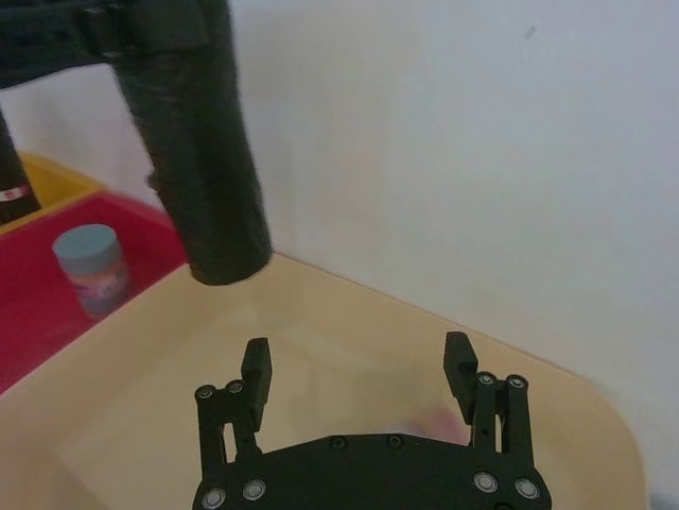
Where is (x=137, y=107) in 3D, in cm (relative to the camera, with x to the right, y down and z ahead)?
(-7.5, -5.4, 15.3)

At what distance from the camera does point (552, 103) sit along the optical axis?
0.21 metres

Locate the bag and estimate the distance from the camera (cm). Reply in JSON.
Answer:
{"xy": [196, 159], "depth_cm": 16.9}

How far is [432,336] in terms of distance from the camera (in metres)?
0.33

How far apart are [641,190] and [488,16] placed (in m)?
0.12

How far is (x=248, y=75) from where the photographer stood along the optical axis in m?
0.30

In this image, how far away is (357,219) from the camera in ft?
1.05

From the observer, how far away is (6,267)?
38.8 cm

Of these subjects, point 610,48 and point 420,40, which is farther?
point 420,40

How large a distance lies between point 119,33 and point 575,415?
1.098ft

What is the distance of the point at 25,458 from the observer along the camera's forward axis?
0.26 metres

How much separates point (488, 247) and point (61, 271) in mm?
426

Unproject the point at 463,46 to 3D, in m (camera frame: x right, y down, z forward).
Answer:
(0.065, -0.112, 0.222)

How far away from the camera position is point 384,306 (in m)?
0.34

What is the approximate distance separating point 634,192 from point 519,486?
7.17 inches

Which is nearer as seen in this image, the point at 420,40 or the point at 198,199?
the point at 198,199

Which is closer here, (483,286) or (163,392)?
(483,286)

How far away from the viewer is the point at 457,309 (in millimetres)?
313
